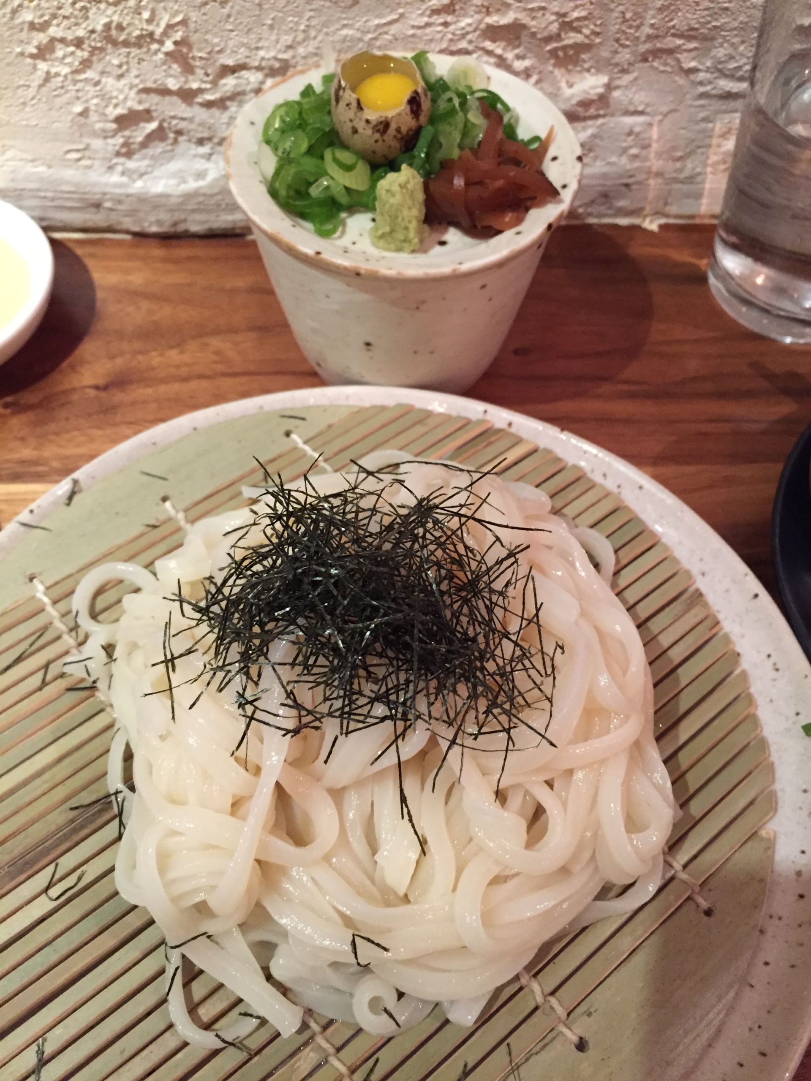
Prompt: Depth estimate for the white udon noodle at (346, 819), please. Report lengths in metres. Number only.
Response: 0.246

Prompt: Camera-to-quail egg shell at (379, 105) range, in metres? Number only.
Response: 0.308

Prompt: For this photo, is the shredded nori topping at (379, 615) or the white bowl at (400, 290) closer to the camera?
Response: shredded nori topping

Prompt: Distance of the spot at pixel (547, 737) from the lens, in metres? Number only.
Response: 0.244

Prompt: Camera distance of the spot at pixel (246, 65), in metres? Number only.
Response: 0.361

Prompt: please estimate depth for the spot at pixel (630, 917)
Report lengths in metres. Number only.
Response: 0.243

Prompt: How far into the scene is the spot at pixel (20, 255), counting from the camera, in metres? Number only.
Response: 0.371

